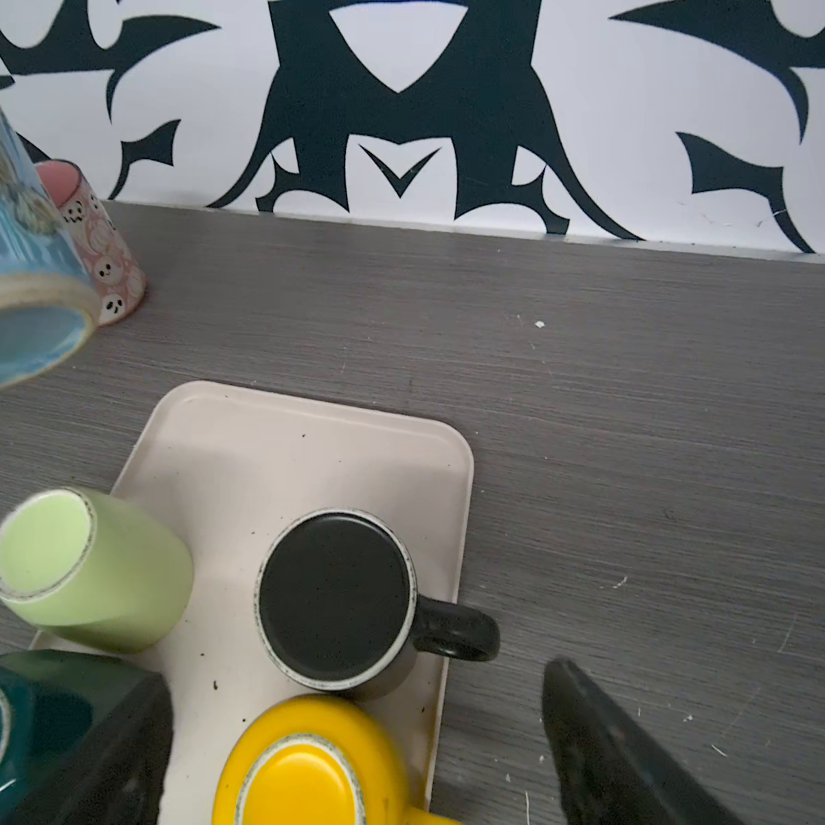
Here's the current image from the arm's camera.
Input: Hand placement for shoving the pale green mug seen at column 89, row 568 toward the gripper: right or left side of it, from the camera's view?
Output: Left.
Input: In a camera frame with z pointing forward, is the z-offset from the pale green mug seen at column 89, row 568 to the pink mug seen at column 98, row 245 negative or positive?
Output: Positive.
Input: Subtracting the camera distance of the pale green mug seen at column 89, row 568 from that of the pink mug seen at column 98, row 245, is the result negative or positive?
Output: Positive.
